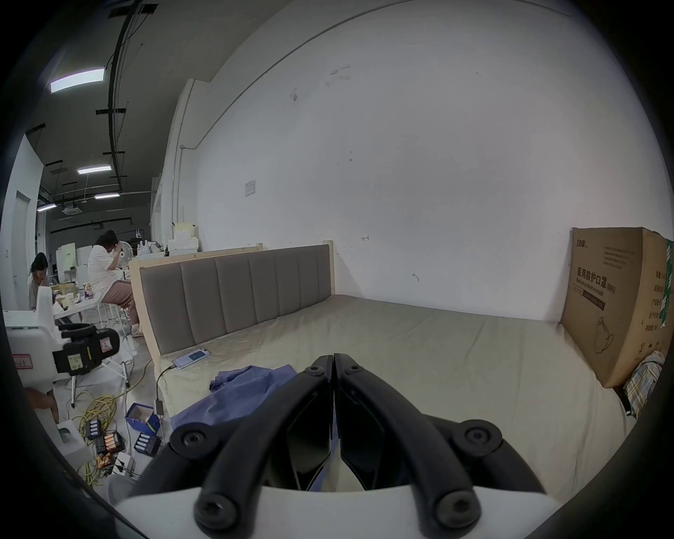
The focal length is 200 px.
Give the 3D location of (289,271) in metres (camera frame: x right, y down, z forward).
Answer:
(-0.262, 0.005, 1.085)

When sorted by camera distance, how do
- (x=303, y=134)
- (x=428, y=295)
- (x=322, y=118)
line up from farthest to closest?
(x=303, y=134) > (x=322, y=118) > (x=428, y=295)

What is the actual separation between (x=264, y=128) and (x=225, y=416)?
2.367m

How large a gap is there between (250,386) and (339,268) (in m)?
1.047

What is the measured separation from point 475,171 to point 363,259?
2.826ft

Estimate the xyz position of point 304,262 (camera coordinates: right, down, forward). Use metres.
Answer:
(-0.192, -0.044, 1.176)

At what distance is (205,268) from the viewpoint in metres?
0.711

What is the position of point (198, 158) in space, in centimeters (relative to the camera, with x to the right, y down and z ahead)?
(-282.0, -227.8, 300.9)

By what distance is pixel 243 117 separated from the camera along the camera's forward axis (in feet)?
6.389

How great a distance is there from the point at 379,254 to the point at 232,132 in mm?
2687

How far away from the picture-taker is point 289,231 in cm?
165.3

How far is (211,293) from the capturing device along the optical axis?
73.5 centimetres

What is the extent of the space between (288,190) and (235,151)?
4.518 feet

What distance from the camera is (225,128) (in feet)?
7.452

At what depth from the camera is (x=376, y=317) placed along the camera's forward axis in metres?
0.969

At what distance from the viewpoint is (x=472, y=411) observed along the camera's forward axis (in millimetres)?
327

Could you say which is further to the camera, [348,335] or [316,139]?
[316,139]

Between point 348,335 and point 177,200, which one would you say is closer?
point 348,335

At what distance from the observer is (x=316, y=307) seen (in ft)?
3.792

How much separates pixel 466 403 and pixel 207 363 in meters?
0.811

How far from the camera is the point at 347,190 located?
1270 mm

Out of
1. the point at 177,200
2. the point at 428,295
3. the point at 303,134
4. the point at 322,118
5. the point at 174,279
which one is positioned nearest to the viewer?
the point at 174,279

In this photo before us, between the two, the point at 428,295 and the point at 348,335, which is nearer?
the point at 348,335
